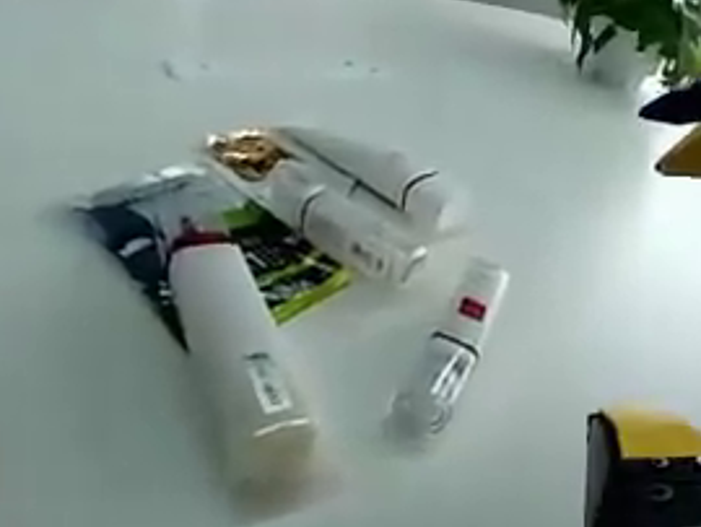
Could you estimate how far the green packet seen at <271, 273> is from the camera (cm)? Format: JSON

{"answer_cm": 33.2}

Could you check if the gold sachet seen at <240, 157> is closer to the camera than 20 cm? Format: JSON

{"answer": false}

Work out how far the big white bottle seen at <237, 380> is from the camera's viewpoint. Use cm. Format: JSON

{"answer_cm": 22.3}

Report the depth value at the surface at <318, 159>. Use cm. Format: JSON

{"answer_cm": 46.3}

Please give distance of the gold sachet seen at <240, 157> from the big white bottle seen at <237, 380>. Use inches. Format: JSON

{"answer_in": 10.0}

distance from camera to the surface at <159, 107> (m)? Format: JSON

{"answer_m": 0.477}

